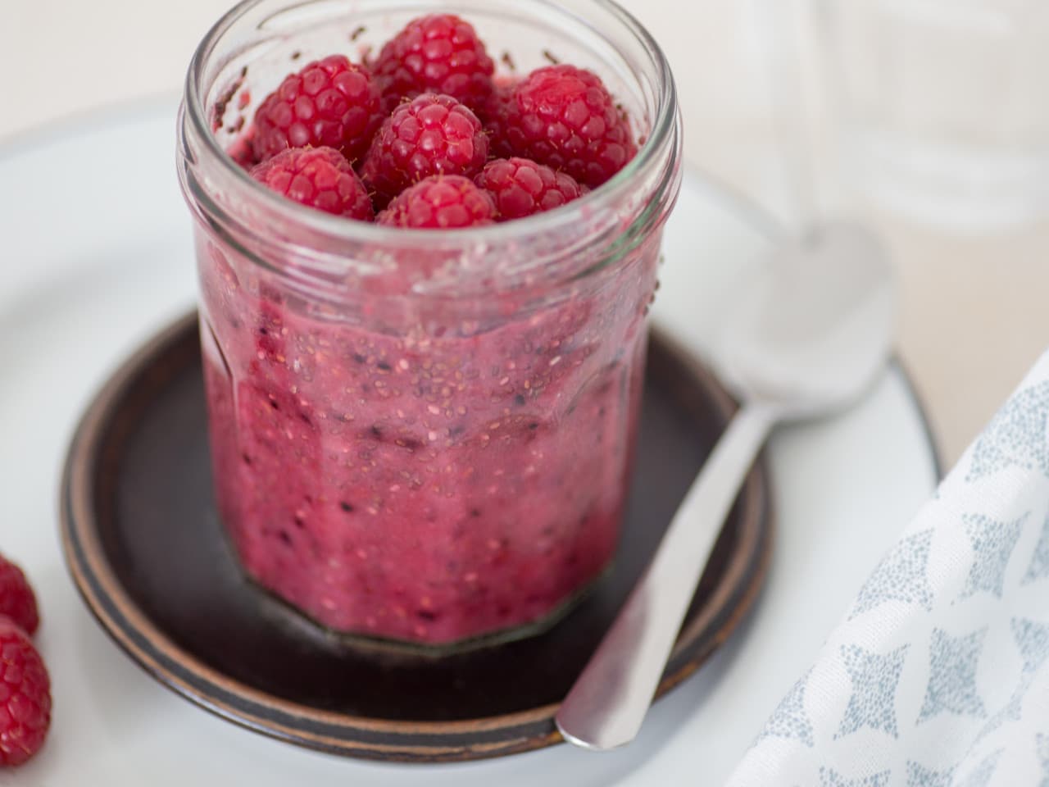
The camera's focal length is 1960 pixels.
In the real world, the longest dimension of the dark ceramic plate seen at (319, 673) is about 120 millimetres.
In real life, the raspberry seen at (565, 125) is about 24 millimetres long.
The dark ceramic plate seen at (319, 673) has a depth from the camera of 336 millimetres.
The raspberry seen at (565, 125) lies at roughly 316 millimetres from the camera.
